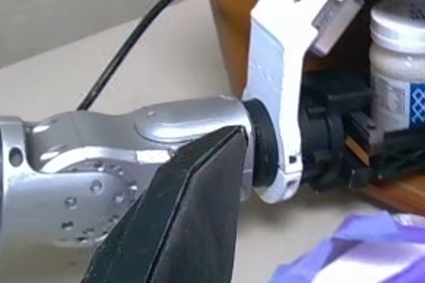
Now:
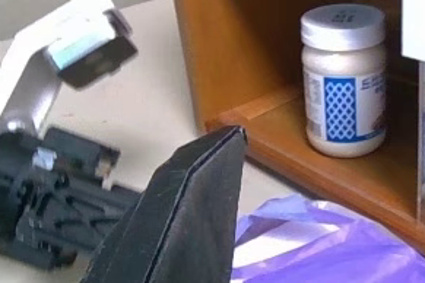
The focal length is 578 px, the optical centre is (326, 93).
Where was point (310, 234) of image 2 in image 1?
[404, 256]
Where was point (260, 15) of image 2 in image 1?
hidden
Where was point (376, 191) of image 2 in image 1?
out of view
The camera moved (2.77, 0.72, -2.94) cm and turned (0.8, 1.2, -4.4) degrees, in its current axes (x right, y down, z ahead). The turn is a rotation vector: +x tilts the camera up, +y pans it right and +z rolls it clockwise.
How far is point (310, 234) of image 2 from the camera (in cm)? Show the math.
Same point in image 1: (404, 256)
Lens distortion: small
Corrected for the turn = (404, 256) rotated by (-0.8, -1.2, 4.4) degrees = (379, 269)
Disparity in x = 379 - 310 = 69 px
Pixels from centre = 379 - 326 = 53 px
Depth = (focal length · move right - pixels from centre · move ahead) / disparity = (578 · 2.77 - 53 · (-2.94)) / 69 = (1601.06 - (-155.82)) / 69 = 1756.88 / 69 = 25.5 cm
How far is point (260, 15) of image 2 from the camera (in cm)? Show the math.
Same point in image 1: hidden, so can't triangulate
Depth by eye ≈ 43.8 cm
